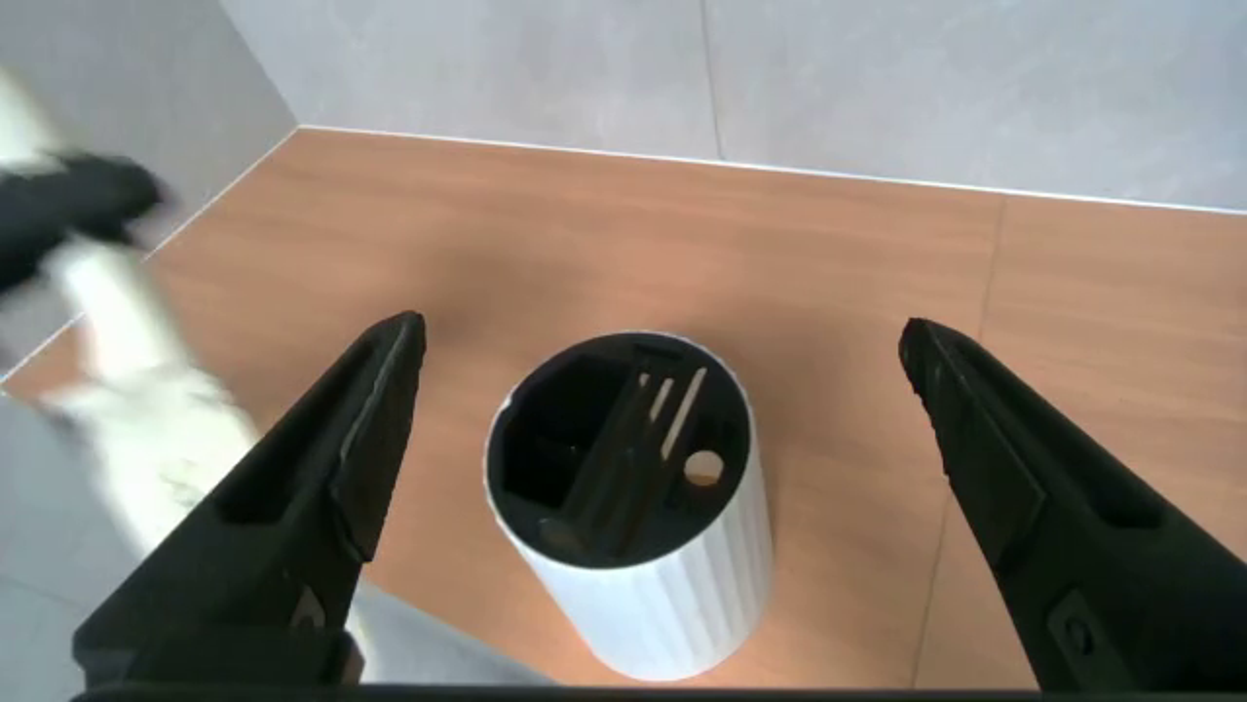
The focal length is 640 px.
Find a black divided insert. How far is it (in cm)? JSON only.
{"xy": [616, 457], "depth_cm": 33.4}
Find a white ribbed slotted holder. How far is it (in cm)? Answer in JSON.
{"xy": [665, 613], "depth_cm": 33.8}
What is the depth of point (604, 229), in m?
0.792
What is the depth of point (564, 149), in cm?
91.7
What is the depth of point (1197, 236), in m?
0.598
